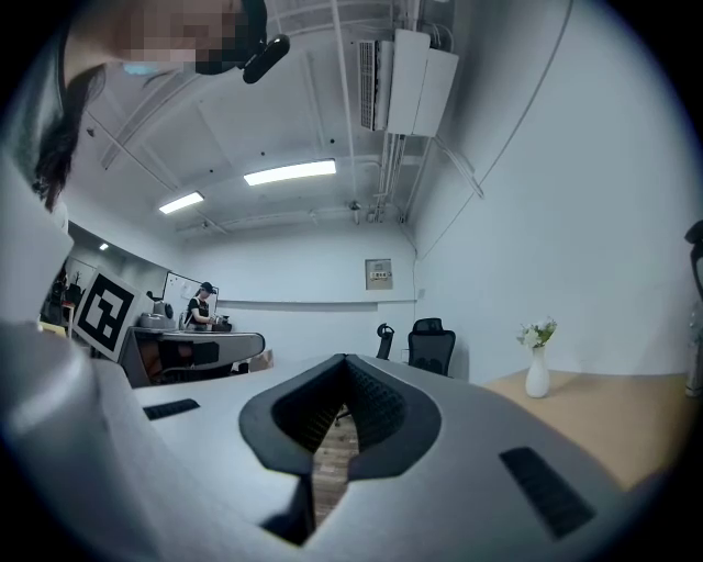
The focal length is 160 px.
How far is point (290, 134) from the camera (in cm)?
175.1
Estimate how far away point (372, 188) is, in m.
2.628
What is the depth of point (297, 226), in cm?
323.0
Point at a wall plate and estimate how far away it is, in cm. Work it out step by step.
Position in the image: (379, 273)
Endpoints: (378, 260), (379, 289)
Span in the image = √((379 − 378)² + (289 − 260)²) = 29 px
True span ≈ 52.9 cm
Distance = focal length × true span ÷ span in the image = 160 × 52.9 ÷ 29 = 291.9 cm
